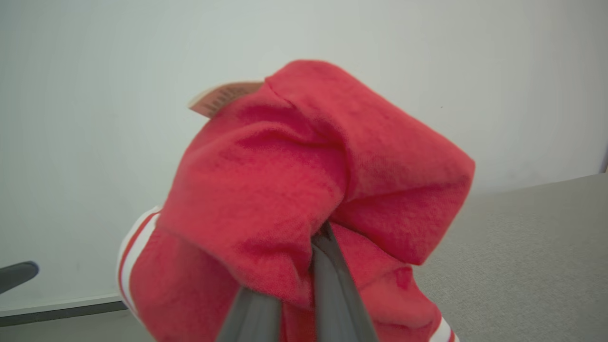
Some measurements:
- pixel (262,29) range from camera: 56.1 cm
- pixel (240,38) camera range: 56.0 cm
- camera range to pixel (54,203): 61.3 cm
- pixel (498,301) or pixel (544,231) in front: pixel (498,301)
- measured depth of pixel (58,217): 62.7 cm
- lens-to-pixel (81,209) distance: 63.1 cm
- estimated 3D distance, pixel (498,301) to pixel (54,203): 99.1 cm
